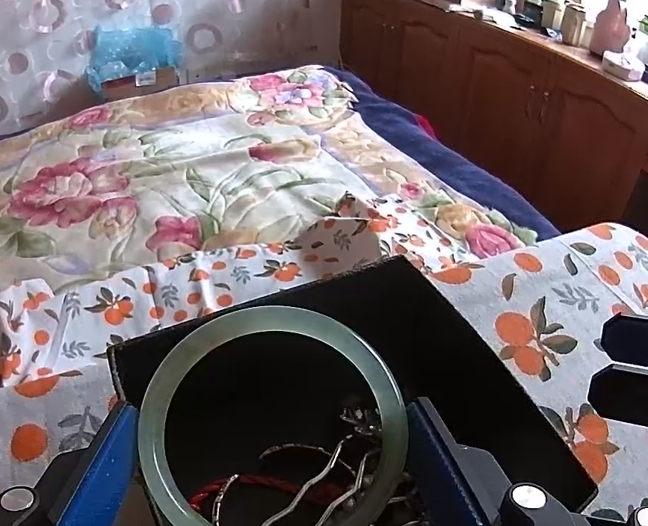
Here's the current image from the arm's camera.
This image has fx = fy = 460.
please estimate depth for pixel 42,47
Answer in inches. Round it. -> 55 in, roughly.
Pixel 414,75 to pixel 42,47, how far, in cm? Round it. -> Around 148 cm.
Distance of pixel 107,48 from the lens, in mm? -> 1544 mm.
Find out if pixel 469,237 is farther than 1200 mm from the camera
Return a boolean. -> false
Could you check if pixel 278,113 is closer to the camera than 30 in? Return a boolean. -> false
